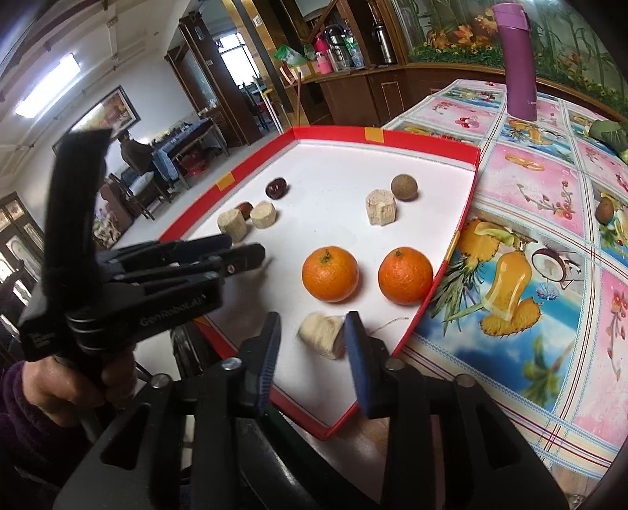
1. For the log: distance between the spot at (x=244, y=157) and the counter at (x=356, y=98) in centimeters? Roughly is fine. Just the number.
217
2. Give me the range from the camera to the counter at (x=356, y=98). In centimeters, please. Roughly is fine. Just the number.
127
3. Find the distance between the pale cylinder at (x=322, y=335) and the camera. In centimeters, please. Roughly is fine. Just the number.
12
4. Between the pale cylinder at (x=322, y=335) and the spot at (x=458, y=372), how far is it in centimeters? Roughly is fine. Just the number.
8
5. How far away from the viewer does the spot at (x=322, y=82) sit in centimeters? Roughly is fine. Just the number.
134
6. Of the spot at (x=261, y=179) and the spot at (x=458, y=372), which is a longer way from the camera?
spot at (x=261, y=179)
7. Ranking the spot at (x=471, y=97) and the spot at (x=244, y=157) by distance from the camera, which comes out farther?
spot at (x=244, y=157)
